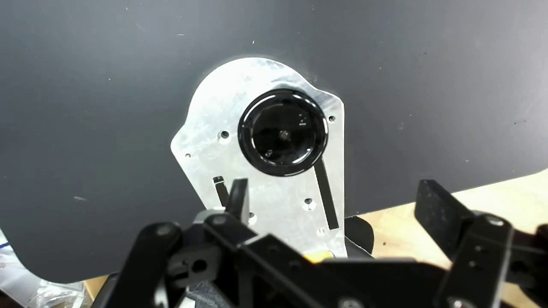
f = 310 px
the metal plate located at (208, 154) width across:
19.3 centimeters
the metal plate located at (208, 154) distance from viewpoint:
35.1 centimeters
